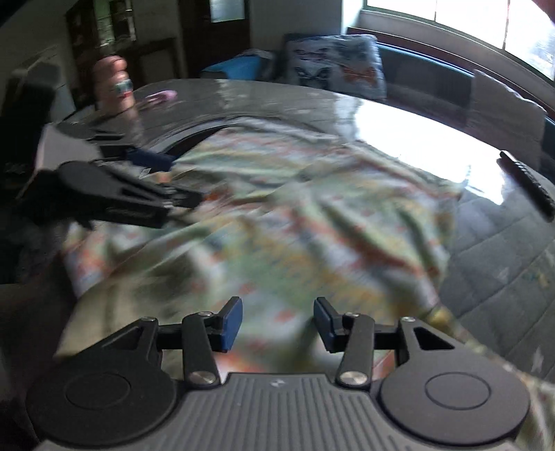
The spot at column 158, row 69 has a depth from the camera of 224.8 cm.
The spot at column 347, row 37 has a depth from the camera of 121.2 cm.
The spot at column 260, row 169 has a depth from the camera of 28.4 cm.
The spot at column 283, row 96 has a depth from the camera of 45.5 cm.
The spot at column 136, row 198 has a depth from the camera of 15.7 cm.
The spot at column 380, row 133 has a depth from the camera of 34.8 cm.
